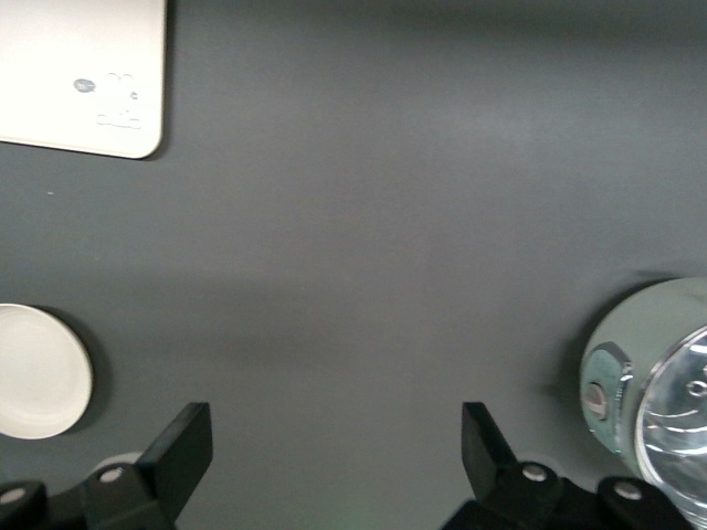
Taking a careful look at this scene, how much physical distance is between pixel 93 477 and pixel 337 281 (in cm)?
44.8

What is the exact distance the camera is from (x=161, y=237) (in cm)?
55.7

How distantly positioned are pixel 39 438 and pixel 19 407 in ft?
0.179

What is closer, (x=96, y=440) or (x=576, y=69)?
(x=576, y=69)

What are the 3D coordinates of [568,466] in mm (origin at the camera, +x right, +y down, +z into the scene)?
(291, 275, 582)

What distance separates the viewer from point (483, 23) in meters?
0.481

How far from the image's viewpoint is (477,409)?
139 millimetres

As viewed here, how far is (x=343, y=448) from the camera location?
599 mm

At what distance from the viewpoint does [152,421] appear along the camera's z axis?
0.611 metres

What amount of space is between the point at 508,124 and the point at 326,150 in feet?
0.716

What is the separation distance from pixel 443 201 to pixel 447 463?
36.1 cm

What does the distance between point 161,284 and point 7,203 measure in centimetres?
23.0

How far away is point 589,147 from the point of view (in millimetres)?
499

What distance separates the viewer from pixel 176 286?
1.865ft

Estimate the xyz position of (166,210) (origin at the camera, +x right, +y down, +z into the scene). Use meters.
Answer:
(-0.245, -0.073, 0.549)

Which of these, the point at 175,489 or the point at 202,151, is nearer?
the point at 175,489

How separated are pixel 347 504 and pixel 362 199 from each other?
0.437m

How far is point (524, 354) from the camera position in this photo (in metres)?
0.554

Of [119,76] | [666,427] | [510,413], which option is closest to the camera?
[666,427]

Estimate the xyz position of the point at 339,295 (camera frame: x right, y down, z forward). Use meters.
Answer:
(-0.022, 0.037, 0.555)

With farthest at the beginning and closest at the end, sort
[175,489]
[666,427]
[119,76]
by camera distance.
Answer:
[119,76] > [666,427] > [175,489]

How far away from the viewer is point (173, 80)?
20.35 inches

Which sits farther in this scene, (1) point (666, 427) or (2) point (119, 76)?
(2) point (119, 76)
